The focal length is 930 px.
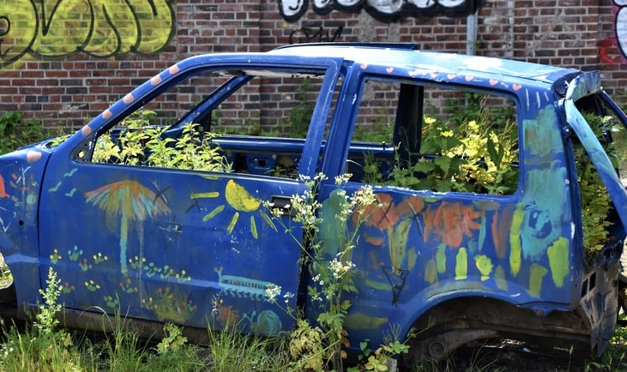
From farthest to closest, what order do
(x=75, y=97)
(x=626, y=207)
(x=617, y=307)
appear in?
(x=75, y=97), (x=617, y=307), (x=626, y=207)

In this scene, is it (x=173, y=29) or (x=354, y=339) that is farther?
(x=173, y=29)

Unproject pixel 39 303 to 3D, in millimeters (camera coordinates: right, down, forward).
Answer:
(-1388, 599, 4659)

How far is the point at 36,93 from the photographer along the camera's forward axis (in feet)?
35.9

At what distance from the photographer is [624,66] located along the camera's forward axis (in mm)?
11604

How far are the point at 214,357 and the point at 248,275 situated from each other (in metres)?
0.43

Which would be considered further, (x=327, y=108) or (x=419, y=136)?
(x=419, y=136)

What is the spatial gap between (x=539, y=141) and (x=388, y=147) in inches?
57.5

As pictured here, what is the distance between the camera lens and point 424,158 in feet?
16.4

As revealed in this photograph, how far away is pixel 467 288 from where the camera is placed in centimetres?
418

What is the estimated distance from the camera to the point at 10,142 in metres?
10.7

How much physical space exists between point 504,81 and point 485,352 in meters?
1.50

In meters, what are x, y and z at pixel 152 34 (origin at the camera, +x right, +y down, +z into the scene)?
(-1.92, -1.81, 11.01)

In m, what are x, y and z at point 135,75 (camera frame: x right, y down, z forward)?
(-2.14, -1.33, 11.04)

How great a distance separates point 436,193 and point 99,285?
1.73m

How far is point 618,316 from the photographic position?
202 inches

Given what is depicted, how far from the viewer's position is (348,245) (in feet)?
13.8

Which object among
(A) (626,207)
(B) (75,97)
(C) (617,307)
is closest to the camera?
(A) (626,207)

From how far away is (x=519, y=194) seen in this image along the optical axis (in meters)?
4.14

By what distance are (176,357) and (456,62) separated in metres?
2.01

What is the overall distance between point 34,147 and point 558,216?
267cm

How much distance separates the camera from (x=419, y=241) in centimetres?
424

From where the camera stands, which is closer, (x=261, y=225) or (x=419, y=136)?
(x=261, y=225)
